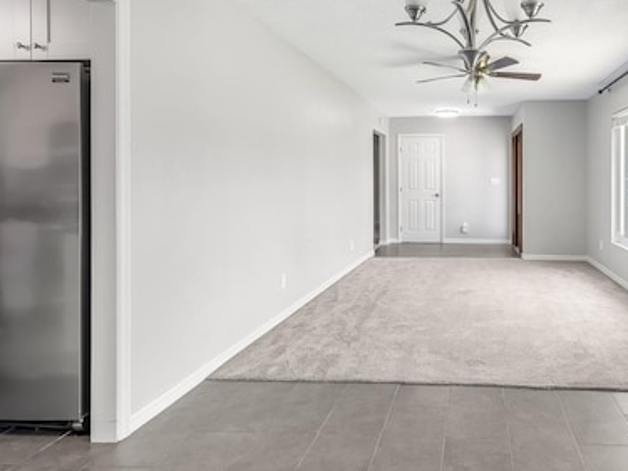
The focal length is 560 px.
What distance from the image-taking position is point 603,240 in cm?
697

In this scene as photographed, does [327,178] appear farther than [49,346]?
Yes

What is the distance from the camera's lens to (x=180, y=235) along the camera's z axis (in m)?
3.26

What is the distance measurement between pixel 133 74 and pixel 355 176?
503cm

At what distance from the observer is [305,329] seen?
4.67m

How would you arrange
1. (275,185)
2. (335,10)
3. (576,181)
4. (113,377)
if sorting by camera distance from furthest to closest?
(576,181) > (275,185) > (335,10) > (113,377)

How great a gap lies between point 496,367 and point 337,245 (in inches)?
135

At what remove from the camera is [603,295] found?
5528 millimetres

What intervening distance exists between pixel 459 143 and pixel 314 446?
8.36m

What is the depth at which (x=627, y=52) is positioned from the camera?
478cm

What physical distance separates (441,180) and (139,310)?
8.14m

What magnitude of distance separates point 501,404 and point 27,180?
2.64m

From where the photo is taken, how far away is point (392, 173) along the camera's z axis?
1043 cm

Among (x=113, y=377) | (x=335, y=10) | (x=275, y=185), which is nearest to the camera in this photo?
(x=113, y=377)

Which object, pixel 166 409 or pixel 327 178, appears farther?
pixel 327 178

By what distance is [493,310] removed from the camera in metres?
5.04

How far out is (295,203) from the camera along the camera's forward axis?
522 cm

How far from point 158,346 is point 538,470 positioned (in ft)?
6.35

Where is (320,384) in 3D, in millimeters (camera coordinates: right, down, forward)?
(54, 876, 3445)

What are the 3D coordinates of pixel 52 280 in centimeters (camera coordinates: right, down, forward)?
(-123, 20, 290)

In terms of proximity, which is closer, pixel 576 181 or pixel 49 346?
pixel 49 346

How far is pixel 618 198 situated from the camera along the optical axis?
6.47m

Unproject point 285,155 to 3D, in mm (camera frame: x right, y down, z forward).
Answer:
(-233, -703, 4902)
